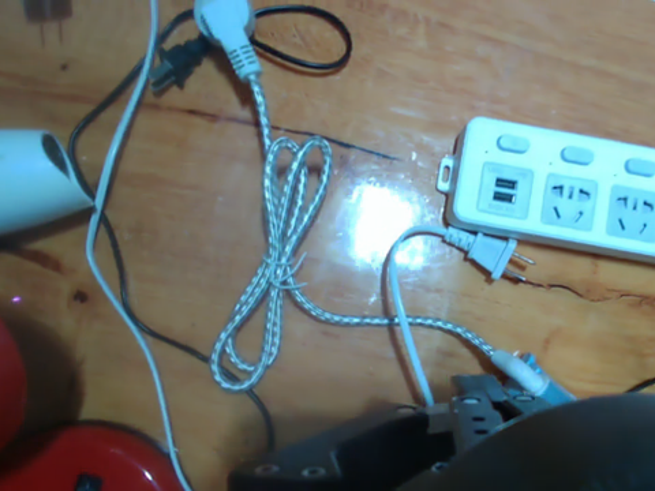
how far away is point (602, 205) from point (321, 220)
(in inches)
7.3in

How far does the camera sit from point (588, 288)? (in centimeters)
41.3cm

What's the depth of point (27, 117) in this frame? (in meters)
0.431m

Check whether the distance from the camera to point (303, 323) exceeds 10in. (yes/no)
yes

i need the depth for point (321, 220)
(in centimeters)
42.2cm

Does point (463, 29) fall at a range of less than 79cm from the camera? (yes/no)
yes

